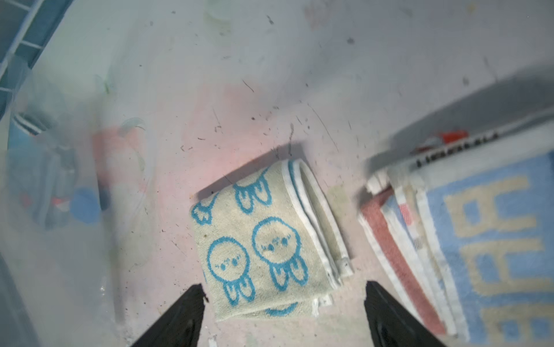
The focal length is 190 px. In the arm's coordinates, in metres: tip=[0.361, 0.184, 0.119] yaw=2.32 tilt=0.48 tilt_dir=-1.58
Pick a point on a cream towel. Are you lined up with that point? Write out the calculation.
Cream towel: at (264, 240)
Going straight down, the gripper lands at: (314, 228)
Error right in the image ≈ -0.050 m
Error up in the image ≈ -0.018 m
Image right, in the arm's axes = (cos(yaw), sin(yaw)) = (cos(2.32), sin(2.32)) = (-0.681, 0.732)
Image up, in the arm's axes = (-sin(yaw), cos(yaw)) = (-0.732, -0.681)
Move = error right × image right + error up × image up = -0.050 × (-0.681, 0.732) + (-0.018) × (-0.732, -0.681) = (0.047, -0.024) m
Target = tip + move = (0.361, 0.184) + (0.047, -0.024) = (0.408, 0.160) m
Length of the move = √(0.047² + (-0.024)²) = 0.053 m
Lined up (within 0.02 m)? 0.053 ≥ 0.02, so no
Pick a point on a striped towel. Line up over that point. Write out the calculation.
Striped towel: at (479, 240)
Going straight down, the gripper lands at: (314, 228)
Error right in the image ≈ 0.114 m
Error up in the image ≈ 0.007 m, ignoring height (the point only appears below the landing spot because of the viewpoint)
Image right, in the arm's axes = (cos(yaw), sin(yaw)) = (cos(2.32), sin(2.32)) = (-0.681, 0.732)
Image up, in the arm's axes = (-sin(yaw), cos(yaw)) = (-0.732, -0.681)
Move = error right × image right + error up × image up = 0.114 × (-0.681, 0.732) + 0.007 × (-0.732, -0.681) = (-0.083, 0.079) m
Target = tip + move = (0.361, 0.184) + (-0.083, 0.079) = (0.278, 0.263) m
Length of the move = √((-0.083)² + 0.079²) = 0.115 m
Lined up before moving (within 0.02 m)? 0.115 ≥ 0.02, so no
